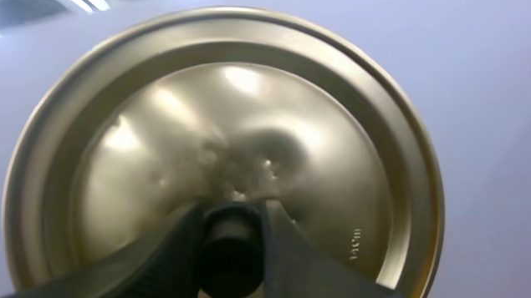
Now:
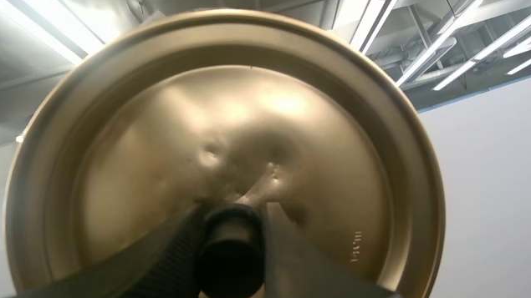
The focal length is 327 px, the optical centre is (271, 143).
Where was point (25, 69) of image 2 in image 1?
out of view
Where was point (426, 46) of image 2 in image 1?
out of view
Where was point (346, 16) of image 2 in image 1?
out of view
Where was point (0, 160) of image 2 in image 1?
out of view
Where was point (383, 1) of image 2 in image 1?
out of view
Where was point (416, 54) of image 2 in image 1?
out of view
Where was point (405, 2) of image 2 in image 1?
out of view
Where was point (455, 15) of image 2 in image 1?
out of view
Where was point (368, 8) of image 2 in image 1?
out of view
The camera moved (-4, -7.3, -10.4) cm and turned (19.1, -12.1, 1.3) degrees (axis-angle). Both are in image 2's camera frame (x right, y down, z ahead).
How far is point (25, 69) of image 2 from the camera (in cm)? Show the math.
Match in image 1: out of view, so can't triangulate
Estimated depth: about 202.9 cm
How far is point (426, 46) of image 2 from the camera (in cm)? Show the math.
Match in image 1: out of view, so can't triangulate
Estimated depth: about 327.4 cm
